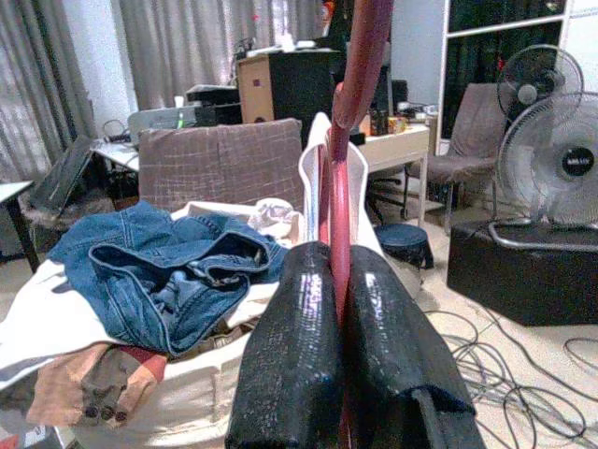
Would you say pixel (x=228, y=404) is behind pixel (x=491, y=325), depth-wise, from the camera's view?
no

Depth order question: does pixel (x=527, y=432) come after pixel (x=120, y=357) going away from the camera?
yes

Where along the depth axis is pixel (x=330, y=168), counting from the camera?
9 cm

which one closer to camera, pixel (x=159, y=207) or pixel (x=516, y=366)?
pixel (x=159, y=207)

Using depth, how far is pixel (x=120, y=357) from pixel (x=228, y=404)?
14 cm

